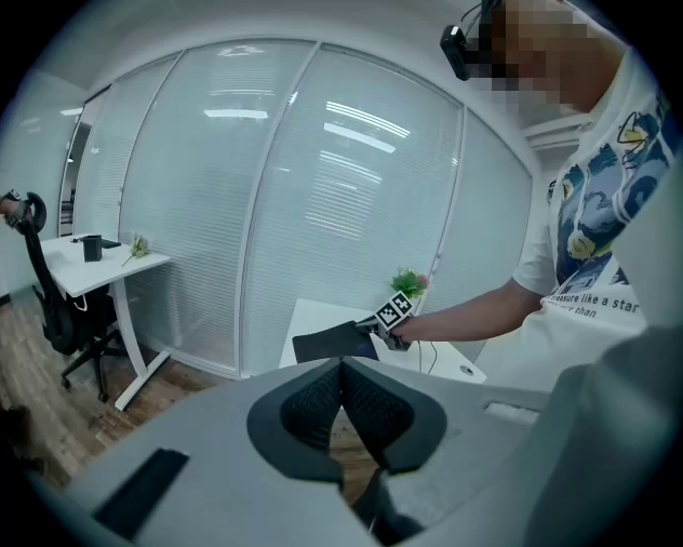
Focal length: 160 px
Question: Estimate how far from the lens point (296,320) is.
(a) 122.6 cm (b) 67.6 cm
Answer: b

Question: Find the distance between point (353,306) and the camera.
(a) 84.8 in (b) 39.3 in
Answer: b

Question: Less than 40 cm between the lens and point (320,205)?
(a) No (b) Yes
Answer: a

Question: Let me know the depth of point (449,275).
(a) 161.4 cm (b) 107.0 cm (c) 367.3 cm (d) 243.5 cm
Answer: b

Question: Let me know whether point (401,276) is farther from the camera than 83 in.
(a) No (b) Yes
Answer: a

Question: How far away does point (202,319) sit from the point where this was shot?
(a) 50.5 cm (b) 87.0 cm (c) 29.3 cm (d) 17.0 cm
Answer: b

